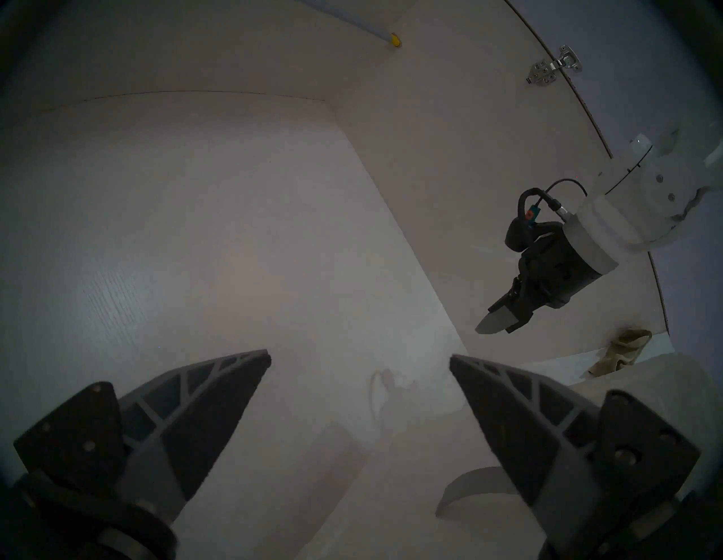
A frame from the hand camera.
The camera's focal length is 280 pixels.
Find the depth of the point at <289, 54>. I need it in mm. Leave out the unit. 528
Which one is closer to the lens, the socks at <621, 352> or the point at <611, 190>, in this image? point at <611, 190>
How much distance lies between the socks at <621, 352> and the point at <273, 179>, point to point in mm? Leave out the unit. 846
how far between the point at <611, 190> and the point at <494, 382>
I need it in mm. Leave out the unit. 268
How far does the point at <273, 179> lie from the point of view of this shot in mm? Leave out the unit. 547
Determine the distance from the point at <363, 368> to the point at <289, 54>. I need it in mm. Leave out the unit. 684
